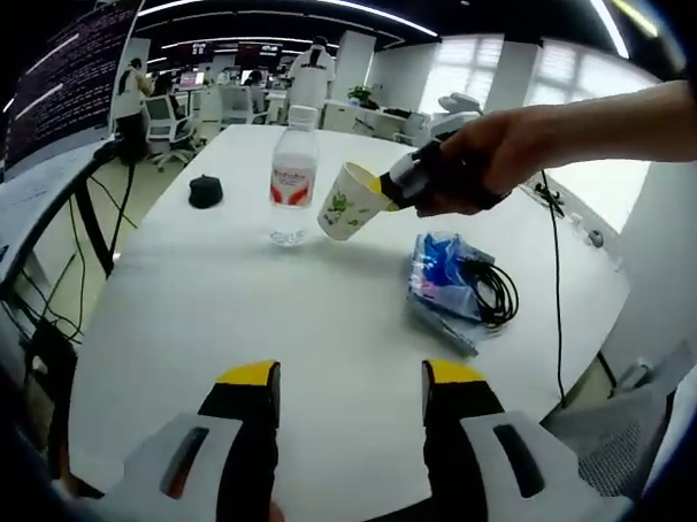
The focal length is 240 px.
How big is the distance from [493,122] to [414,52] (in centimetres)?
610.2

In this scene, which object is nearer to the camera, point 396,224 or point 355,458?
point 355,458

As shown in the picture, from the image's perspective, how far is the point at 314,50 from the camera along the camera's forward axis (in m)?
1.889

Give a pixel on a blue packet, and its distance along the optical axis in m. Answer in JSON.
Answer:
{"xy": [441, 275], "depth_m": 0.296}

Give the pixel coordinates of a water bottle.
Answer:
[293, 173]

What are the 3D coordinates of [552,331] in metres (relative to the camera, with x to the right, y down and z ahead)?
(0.347, 0.123, 0.292)

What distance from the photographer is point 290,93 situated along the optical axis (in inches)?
87.61

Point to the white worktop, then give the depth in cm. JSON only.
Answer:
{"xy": [320, 327], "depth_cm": 23.7}

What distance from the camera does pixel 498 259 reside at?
42.8 cm

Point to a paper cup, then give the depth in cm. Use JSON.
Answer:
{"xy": [351, 200], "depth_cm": 27.4}

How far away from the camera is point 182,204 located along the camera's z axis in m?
0.343

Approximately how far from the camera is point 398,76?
453.1 cm

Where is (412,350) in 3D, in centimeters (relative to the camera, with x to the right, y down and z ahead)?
(6.6, 9.3, 23.6)

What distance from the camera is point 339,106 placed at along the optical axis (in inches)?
105.60

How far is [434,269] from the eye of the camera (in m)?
0.312

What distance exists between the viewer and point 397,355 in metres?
0.228

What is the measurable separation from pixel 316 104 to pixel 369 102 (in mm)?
1238

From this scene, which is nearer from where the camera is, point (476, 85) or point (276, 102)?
point (276, 102)

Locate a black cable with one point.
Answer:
(498,292)

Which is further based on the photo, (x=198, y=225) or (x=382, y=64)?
(x=382, y=64)

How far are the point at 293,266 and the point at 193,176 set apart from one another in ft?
1.149

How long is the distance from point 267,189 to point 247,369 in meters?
0.406
